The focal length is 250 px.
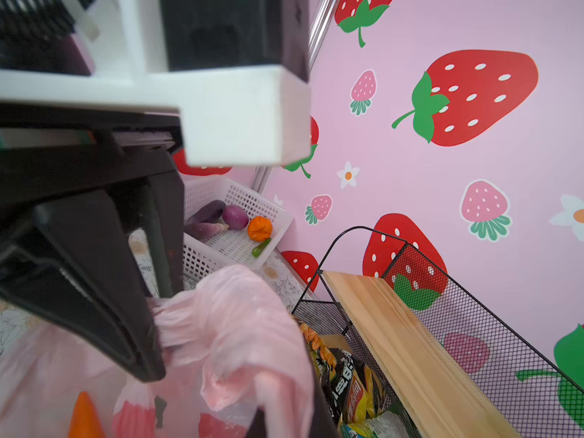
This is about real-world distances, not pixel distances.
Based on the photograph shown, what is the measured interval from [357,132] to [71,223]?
0.61 meters

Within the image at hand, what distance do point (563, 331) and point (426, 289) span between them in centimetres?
18.2

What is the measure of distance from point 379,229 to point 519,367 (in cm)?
30.2

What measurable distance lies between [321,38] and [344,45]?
3.15 inches

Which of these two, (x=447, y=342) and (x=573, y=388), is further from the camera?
(x=447, y=342)

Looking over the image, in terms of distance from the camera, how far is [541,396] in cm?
36.8

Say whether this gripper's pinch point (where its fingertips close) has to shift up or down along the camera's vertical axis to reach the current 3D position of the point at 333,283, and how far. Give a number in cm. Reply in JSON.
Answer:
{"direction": "down", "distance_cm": 4.4}

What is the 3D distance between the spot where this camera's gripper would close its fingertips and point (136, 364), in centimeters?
6.4

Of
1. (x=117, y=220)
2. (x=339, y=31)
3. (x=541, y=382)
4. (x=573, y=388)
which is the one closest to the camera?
(x=117, y=220)

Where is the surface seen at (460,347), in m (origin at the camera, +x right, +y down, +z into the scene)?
(0.299, 0.213, 0.440)

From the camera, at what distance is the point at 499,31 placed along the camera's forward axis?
1.371ft

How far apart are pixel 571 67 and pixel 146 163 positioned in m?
0.57

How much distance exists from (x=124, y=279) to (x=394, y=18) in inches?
27.70

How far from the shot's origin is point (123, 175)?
9.3 cm

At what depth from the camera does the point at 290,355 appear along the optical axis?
0.08 m

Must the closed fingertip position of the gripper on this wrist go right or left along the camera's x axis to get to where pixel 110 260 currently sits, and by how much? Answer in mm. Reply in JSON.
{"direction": "left", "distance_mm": 61}

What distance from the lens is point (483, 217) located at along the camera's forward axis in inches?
16.78

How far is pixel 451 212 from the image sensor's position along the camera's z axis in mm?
459

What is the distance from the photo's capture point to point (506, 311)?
1.314 feet

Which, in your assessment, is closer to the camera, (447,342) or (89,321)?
(89,321)

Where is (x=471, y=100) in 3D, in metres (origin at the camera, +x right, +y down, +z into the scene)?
(0.328, -0.202, 0.442)

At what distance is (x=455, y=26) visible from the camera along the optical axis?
464 millimetres

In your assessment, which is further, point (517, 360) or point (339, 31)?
point (339, 31)

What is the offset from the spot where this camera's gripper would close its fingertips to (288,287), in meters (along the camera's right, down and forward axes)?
(-0.008, 0.109, 0.513)

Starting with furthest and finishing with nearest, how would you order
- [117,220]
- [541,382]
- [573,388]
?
[541,382] > [573,388] > [117,220]

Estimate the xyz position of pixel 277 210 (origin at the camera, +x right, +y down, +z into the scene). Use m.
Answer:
(-0.042, -0.023, 0.726)

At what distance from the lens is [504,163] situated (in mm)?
408
